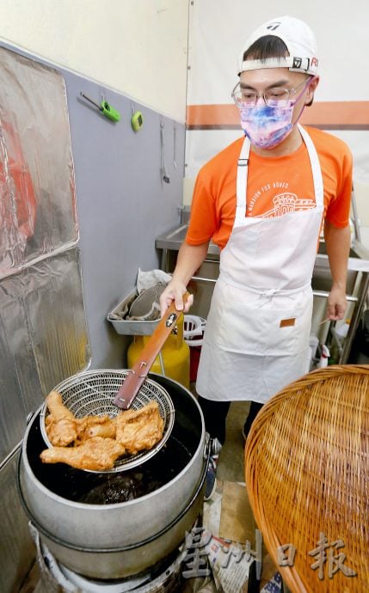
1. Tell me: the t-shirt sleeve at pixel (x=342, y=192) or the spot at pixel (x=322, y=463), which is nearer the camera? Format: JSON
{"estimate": "spot at pixel (x=322, y=463)"}
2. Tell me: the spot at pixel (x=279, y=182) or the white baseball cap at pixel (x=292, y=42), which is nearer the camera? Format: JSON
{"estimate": "white baseball cap at pixel (x=292, y=42)"}
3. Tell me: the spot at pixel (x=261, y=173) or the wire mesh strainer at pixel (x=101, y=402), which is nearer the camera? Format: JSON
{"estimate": "wire mesh strainer at pixel (x=101, y=402)"}
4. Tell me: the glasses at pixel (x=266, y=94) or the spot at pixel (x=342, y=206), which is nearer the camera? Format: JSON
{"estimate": "glasses at pixel (x=266, y=94)"}
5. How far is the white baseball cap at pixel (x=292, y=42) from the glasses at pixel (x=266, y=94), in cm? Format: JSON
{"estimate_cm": 11.3}
